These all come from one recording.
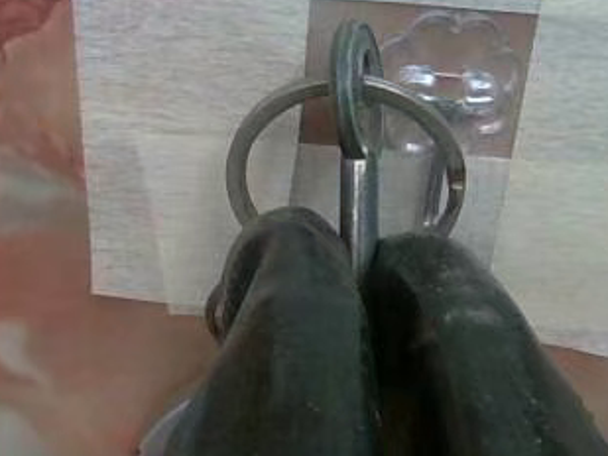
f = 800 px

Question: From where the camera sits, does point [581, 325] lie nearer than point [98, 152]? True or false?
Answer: False

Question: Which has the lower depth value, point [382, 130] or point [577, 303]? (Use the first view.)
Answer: Point [382, 130]

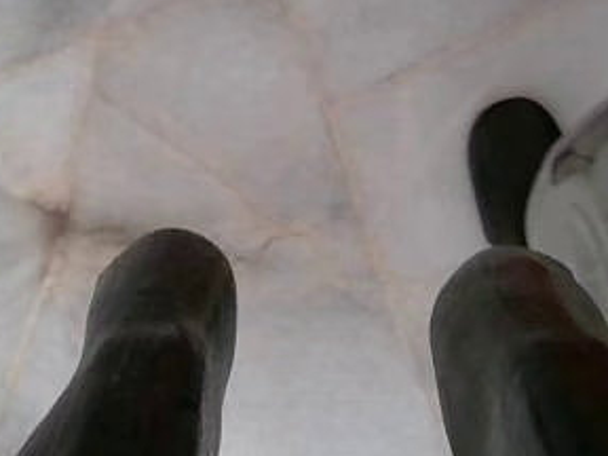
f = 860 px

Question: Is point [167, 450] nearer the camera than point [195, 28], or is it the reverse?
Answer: Point [167, 450]

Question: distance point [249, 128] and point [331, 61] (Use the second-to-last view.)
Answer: 0.7 inches

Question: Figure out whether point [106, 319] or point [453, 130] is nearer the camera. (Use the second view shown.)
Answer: Point [106, 319]

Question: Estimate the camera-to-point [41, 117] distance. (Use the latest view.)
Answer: 25.2 inches

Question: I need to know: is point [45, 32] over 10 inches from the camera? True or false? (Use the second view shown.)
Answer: True

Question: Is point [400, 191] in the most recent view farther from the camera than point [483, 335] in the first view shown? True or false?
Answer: True

